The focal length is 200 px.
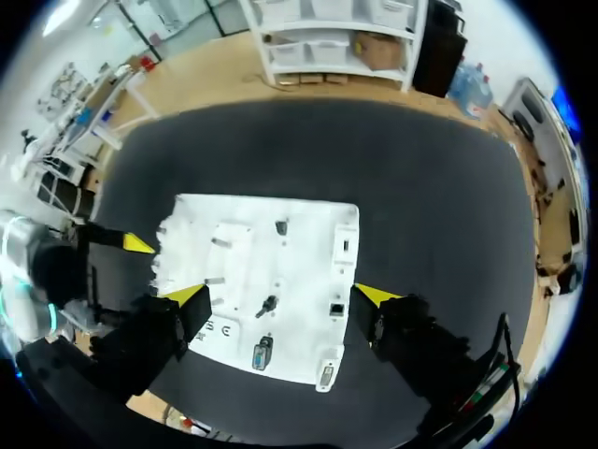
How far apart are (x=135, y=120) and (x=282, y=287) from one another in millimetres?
2621

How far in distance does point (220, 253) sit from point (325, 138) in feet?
0.771

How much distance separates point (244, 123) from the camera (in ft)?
1.102

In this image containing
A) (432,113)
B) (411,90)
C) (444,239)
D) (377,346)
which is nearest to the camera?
(377,346)

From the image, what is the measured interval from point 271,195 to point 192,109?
0.331 m

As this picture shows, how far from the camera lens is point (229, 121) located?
34.7 cm

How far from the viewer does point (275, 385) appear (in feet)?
0.660

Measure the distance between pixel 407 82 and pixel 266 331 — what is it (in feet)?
5.581

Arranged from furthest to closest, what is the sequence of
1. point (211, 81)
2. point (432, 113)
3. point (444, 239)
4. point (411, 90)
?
point (211, 81), point (411, 90), point (432, 113), point (444, 239)

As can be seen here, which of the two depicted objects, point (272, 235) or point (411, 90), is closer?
point (272, 235)

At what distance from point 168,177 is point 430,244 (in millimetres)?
463

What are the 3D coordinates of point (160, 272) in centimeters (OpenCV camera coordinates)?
(-21.4, 8.9, 27.2)

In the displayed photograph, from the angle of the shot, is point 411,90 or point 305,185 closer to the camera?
point 305,185

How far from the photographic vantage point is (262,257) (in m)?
0.252

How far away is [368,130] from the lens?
0.283 m

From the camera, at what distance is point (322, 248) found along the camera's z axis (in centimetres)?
24.1

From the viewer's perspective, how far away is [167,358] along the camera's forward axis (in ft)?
0.168

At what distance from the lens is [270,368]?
0.208m

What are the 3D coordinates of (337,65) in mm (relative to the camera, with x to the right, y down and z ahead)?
(366, -1146, 1108)

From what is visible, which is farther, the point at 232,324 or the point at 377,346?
the point at 232,324

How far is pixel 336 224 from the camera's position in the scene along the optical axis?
0.246 m

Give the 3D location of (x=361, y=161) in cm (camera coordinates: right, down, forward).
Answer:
(10.7, -8.5, 27.1)

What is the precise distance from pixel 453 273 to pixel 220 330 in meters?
0.340
